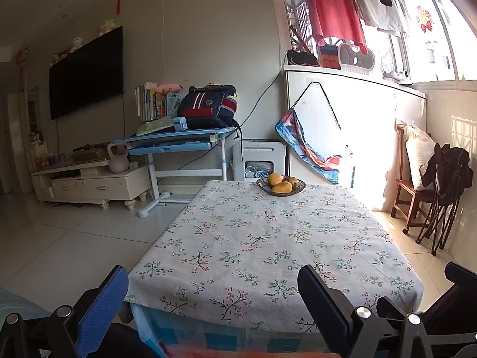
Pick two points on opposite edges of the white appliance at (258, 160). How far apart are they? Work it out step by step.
Actual span ≈ 35.4 cm
Opposite edges: (232, 160), (285, 160)
Apparent span = 285 − 232 = 53 px
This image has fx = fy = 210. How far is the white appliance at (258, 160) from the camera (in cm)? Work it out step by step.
Distance from the camera = focal length × actual span / apparent span = 210 × 35.4 / 53 = 140.3 cm
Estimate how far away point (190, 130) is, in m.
1.16
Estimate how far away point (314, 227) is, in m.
0.41
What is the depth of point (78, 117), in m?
1.80
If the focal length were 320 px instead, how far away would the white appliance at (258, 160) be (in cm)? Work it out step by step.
Distance from the camera = focal length × actual span / apparent span = 320 × 35.4 / 53 = 213.7 cm
